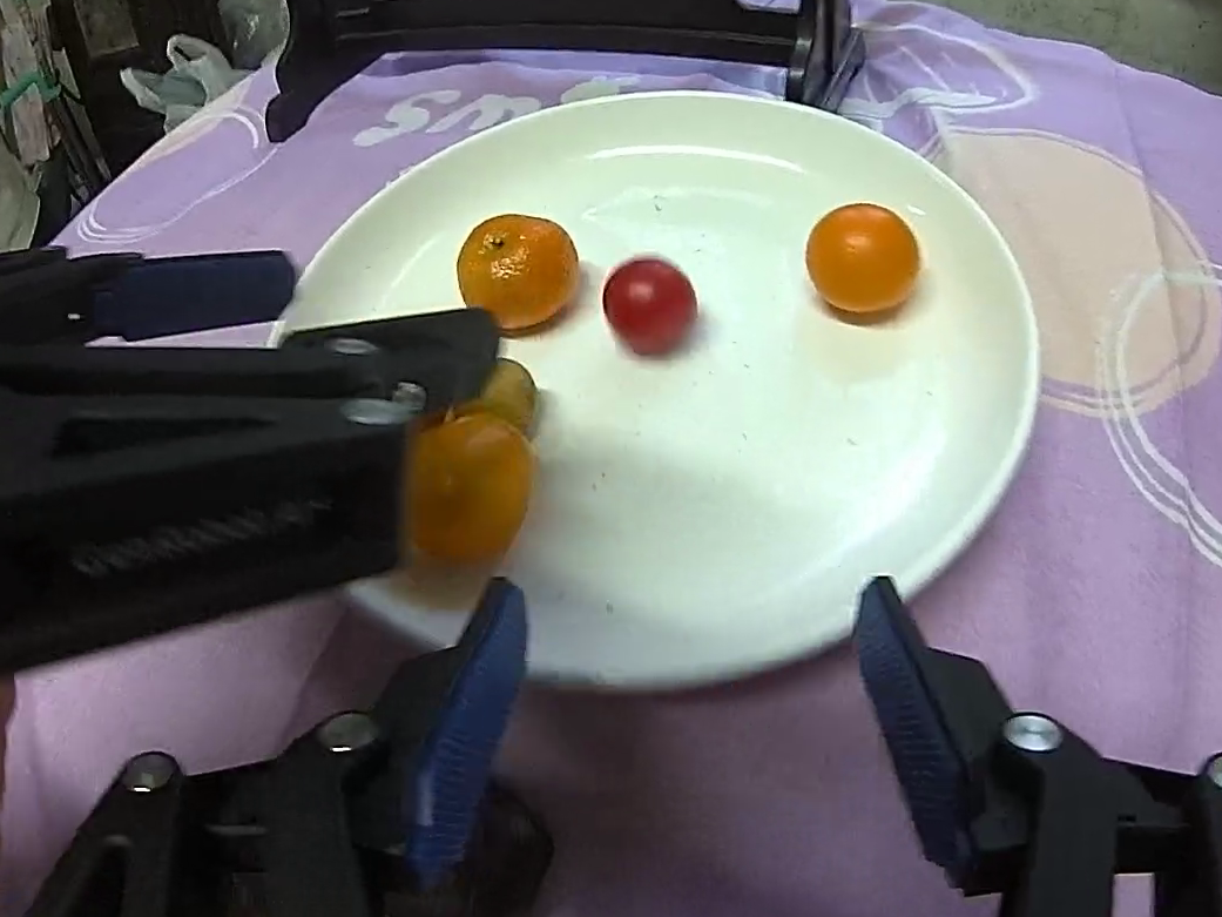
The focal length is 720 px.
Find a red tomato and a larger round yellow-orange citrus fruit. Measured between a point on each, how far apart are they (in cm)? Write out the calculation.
Red tomato: pixel (647, 301), depth ≈ 22.7 cm
Larger round yellow-orange citrus fruit: pixel (471, 464), depth ≈ 17.8 cm
Gap in the image plane ≈ 6.4 cm
Depth gap = 22.7 − 17.8 = 4.9 cm
Straight-line distance = √(gap in the image plane² + depth gap²) = √(6.4² + 4.9²) = 8.1 cm
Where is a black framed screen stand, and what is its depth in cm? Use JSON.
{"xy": [348, 25], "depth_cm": 40.5}
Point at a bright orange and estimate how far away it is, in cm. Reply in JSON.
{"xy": [517, 263], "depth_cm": 23.3}
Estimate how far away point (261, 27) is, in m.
1.09
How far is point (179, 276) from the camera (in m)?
0.14
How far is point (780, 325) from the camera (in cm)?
24.9
